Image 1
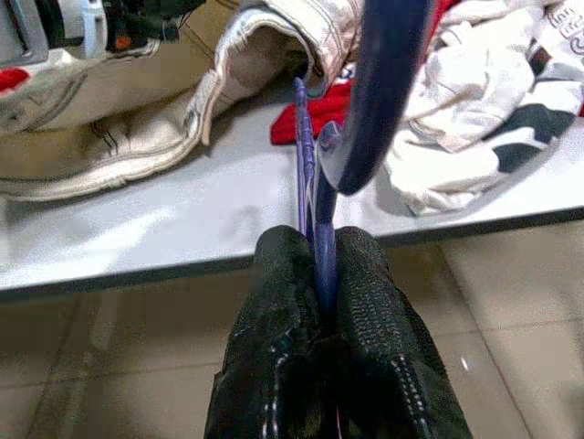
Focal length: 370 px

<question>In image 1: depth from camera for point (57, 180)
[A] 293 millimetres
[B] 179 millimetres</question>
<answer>A</answer>
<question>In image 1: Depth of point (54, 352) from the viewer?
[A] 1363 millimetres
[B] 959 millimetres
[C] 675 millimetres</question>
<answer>B</answer>
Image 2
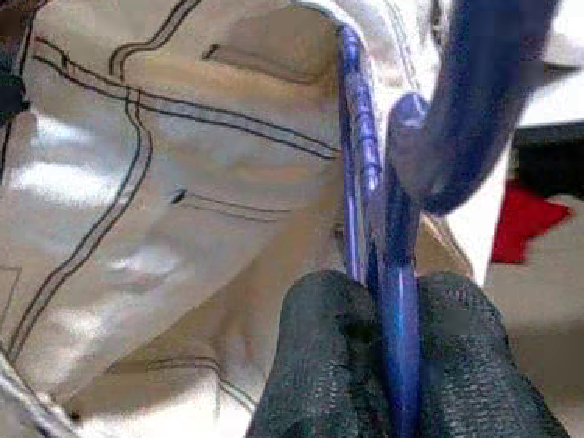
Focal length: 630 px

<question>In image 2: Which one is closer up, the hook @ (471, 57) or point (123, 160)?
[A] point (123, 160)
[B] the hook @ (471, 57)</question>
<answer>B</answer>
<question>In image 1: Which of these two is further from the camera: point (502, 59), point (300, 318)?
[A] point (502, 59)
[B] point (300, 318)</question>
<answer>A</answer>
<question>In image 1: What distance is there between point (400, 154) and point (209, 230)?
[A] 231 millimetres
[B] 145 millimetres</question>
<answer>B</answer>
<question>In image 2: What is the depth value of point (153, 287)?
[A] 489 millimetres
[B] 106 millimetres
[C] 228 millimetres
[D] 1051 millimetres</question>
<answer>C</answer>
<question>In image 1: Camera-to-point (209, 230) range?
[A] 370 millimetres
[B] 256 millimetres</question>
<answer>B</answer>
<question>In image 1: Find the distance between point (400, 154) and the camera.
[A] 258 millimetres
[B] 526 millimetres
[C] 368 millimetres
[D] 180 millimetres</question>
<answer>A</answer>
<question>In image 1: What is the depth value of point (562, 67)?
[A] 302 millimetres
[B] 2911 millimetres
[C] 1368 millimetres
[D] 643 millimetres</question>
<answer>A</answer>
